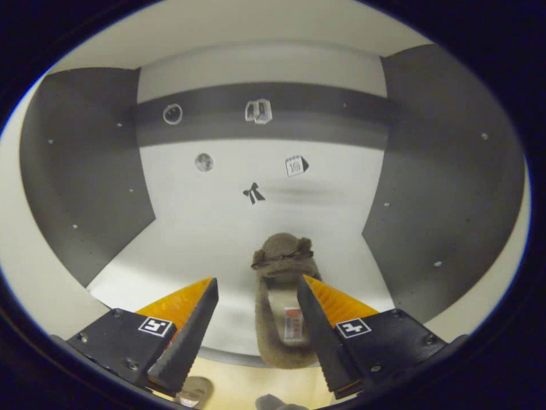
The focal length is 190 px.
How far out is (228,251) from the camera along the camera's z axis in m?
0.314

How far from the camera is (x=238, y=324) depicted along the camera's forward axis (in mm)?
178

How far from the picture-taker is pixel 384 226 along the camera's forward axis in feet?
0.921

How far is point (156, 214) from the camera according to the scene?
0.388 m

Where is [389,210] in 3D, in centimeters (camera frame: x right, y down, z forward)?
(20.5, 1.0, 26.9)

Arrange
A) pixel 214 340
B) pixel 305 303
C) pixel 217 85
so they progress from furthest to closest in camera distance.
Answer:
pixel 217 85
pixel 214 340
pixel 305 303

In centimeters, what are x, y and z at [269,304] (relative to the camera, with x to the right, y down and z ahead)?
(-0.1, 10.9, 15.0)

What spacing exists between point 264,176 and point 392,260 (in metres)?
0.284

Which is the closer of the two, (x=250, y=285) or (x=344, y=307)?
(x=344, y=307)

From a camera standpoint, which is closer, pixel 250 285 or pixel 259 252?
pixel 259 252

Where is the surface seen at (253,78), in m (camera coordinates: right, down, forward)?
(-0.027, -0.254, 0.244)

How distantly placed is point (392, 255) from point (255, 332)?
9.57 inches

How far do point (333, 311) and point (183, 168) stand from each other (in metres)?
0.363

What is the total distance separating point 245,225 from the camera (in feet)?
1.270

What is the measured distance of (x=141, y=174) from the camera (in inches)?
12.78

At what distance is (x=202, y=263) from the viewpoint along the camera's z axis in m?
0.279

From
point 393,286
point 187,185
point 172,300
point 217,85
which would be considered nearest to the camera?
point 172,300

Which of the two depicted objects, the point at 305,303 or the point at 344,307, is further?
the point at 305,303

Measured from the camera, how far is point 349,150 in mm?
297

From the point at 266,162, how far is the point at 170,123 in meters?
0.214

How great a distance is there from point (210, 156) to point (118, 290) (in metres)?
0.325

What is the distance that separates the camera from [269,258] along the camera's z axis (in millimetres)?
204

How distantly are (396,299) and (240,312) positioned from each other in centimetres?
23.4
